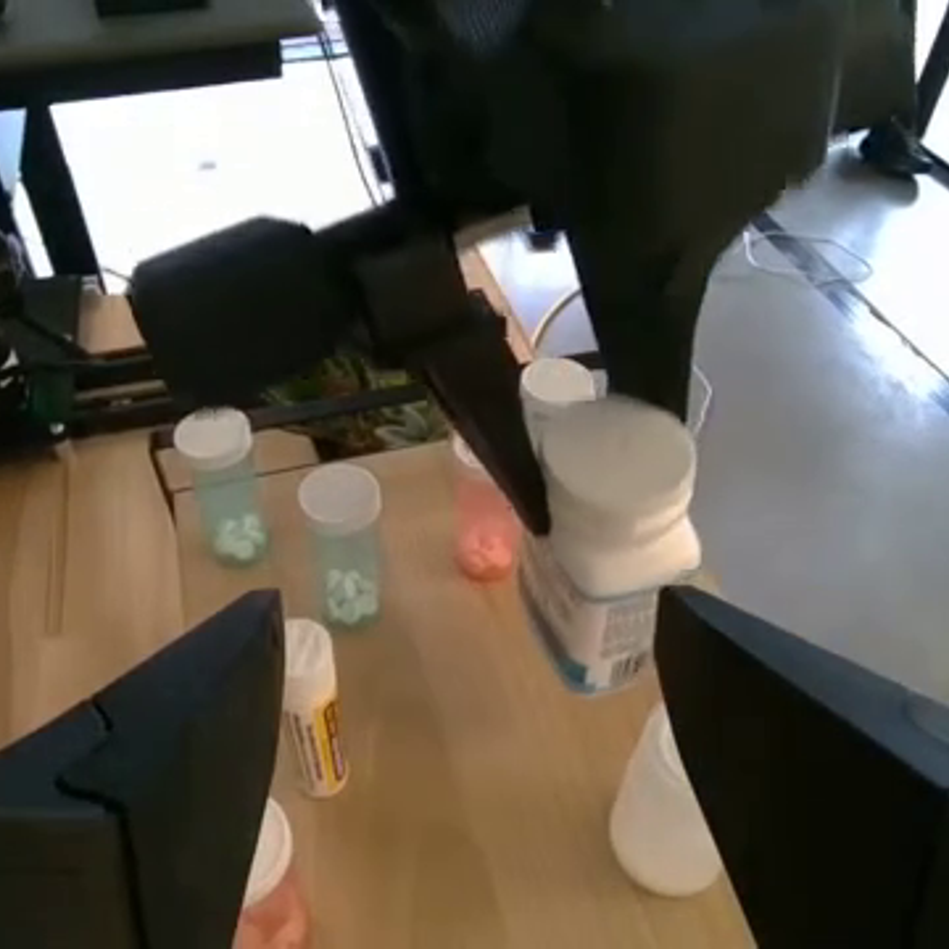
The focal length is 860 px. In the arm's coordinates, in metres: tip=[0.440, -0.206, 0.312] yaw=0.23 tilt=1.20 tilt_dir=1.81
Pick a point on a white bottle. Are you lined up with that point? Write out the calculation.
White bottle: pixel (623, 549)
Going straight down, the gripper lands: below the picture
Error right in the picture ≈ 0.043 m
Error up in the picture ≈ 0.077 m
Picture right, in the arm's axes = (cos(yaw), sin(yaw)) = (cos(0.23), sin(0.23)) = (0.974, 0.228)
Picture up, in the arm's axes = (-sin(yaw), cos(yaw)) = (-0.228, 0.974)
Move = error right * picture right + error up * picture up = 0.043 * (0.974, 0.228) + 0.077 * (-0.228, 0.974) = (0.024, 0.085) m
Target = tip + move = (0.440, -0.206) + (0.024, 0.085) = (0.464, -0.121) m
Length of the move = sqrt(0.024^2 + 0.085^2) = 0.088 m
Lined up (within 0.02 m)? 0.088 >= 0.02, so no
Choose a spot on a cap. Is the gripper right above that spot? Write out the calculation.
Cap: pixel (212, 433)
Going straight down, the gripper lands: below the picture
Error right in the picture ≈ -0.079 m
Error up in the picture ≈ 0.164 m
Picture right, in the arm's axes = (cos(yaw), sin(yaw)) = (cos(0.23), sin(0.23)) = (0.974, 0.228)
Picture up, in the arm's axes = (-sin(yaw), cos(yaw)) = (-0.228, 0.974)
Move = error right * picture right + error up * picture up = -0.079 * (0.974, 0.228) + 0.164 * (-0.228, 0.974) = (-0.114, 0.142) m
Target = tip + move = (0.440, -0.206) + (-0.114, 0.142) = (0.326, -0.064) m
Length of the move = sqrt((-0.114)^2 + 0.142^2) = 0.182 m
Lined up (within 0.02 m)? 0.182 >= 0.02, so no
